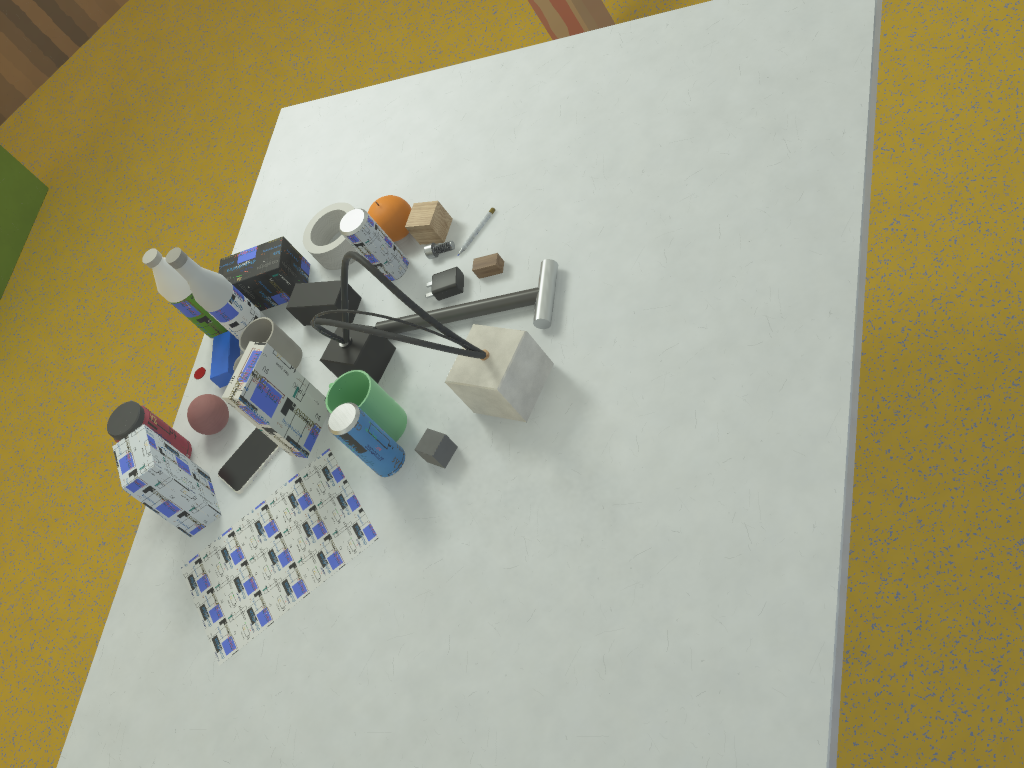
Measured from the camera, the ball located at [208, 414] is 2.26 metres away.
The depth of the point at [478, 364] is 1.98 metres.
The distance from the bolt located at [438, 249] to the ball located at [208, 414] is 0.45 metres.
Relative to the camera, the box located at [266, 272] sits at a depth of 2.34 metres.
